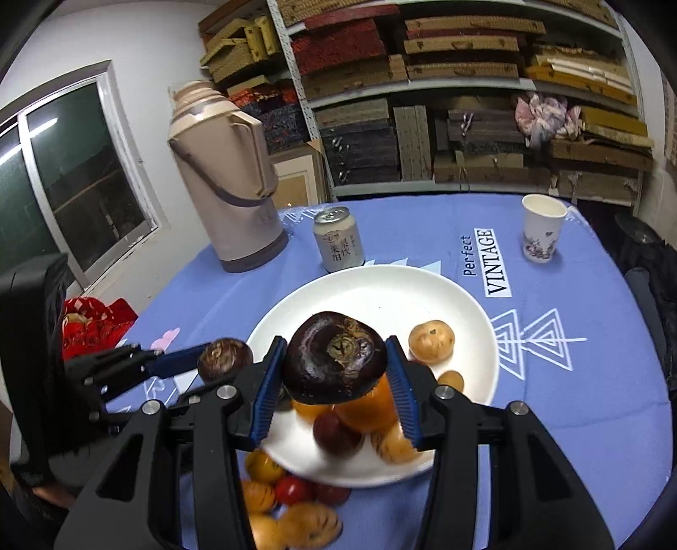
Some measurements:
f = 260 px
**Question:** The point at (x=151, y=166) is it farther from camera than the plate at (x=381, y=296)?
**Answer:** Yes.

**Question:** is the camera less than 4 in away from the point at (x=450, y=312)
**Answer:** No.

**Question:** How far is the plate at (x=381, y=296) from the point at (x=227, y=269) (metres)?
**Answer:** ~0.337 m.

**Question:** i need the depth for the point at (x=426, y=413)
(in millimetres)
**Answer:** ~68 mm.

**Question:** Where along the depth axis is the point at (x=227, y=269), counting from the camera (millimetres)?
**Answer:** ~504 mm.

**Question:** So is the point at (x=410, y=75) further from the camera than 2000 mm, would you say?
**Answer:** No.

